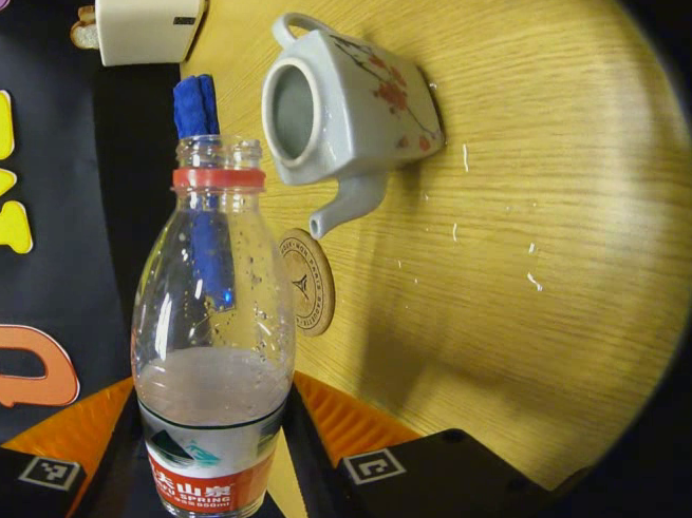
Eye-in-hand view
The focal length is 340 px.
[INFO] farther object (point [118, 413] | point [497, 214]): point [497, 214]
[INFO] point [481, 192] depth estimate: 129 mm
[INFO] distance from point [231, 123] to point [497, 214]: 321 mm
